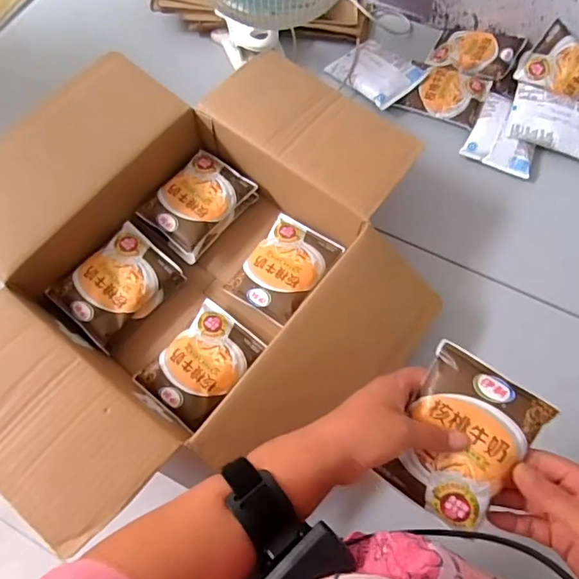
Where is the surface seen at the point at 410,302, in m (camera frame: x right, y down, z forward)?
(0.136, 0.014, 0.569)

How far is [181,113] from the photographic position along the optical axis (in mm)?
621

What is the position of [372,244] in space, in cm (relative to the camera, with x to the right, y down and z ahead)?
(9.2, -4.9, 56.0)

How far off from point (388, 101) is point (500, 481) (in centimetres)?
55.8

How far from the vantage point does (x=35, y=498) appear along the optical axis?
458mm

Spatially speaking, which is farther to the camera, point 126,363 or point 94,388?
point 126,363

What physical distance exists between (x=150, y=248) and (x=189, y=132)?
157 millimetres

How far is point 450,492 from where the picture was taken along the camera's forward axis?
1.309 ft

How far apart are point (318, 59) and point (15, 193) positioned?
1.670 ft

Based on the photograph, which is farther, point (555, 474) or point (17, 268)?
point (17, 268)

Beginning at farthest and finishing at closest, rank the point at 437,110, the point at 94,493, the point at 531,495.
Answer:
1. the point at 437,110
2. the point at 94,493
3. the point at 531,495

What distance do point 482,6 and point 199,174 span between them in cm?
51.5

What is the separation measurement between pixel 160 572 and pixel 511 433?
0.891 feet

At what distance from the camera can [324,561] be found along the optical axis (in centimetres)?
33.8

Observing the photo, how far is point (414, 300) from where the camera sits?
0.57m

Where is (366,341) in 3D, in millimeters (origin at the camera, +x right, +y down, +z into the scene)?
(84, 57, 555)

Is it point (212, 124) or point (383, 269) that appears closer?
point (383, 269)

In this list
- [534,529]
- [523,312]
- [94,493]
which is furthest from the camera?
[523,312]

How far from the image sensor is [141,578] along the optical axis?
302mm

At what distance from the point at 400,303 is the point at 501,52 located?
467 millimetres

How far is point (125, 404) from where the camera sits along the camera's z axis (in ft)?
1.62

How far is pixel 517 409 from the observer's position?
397mm

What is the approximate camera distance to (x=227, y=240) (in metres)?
0.67
